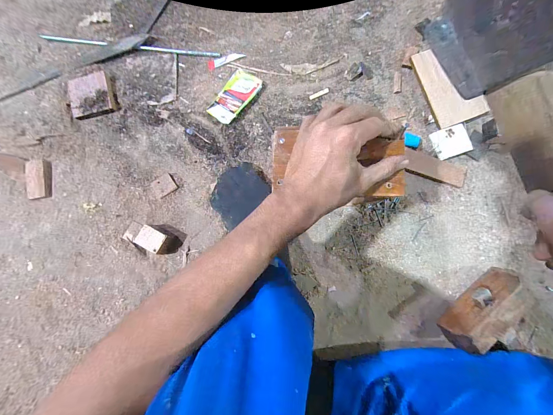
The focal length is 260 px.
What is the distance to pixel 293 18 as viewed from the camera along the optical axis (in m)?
0.543

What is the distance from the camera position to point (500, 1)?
12.5 cm

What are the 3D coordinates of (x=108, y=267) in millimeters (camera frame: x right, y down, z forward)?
(-319, 113, 494)

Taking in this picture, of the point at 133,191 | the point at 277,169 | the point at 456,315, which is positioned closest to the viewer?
the point at 277,169

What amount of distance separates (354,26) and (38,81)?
0.672 meters

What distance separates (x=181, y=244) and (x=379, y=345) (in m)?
0.390

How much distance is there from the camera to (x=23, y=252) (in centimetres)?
52.5

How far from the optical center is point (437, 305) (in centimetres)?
45.6

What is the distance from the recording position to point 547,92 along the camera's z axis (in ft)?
0.424

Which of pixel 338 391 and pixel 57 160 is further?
pixel 57 160

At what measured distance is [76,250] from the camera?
1.661ft

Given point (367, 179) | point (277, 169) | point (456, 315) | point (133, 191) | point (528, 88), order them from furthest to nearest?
1. point (133, 191)
2. point (456, 315)
3. point (277, 169)
4. point (367, 179)
5. point (528, 88)

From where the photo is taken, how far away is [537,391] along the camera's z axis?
1.145ft

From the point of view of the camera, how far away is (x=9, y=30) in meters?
0.592

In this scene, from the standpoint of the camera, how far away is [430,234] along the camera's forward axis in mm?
468

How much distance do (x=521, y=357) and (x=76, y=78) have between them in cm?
93.0

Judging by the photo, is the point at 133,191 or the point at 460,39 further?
the point at 133,191

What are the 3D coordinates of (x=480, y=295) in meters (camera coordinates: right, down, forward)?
(0.308, 0.133, 0.394)

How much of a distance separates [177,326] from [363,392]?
1.100 ft

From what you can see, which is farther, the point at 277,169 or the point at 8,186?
the point at 8,186

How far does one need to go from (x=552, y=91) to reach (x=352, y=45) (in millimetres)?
480

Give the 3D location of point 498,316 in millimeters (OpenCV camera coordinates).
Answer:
(326, 159, 382)

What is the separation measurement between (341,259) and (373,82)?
0.350m
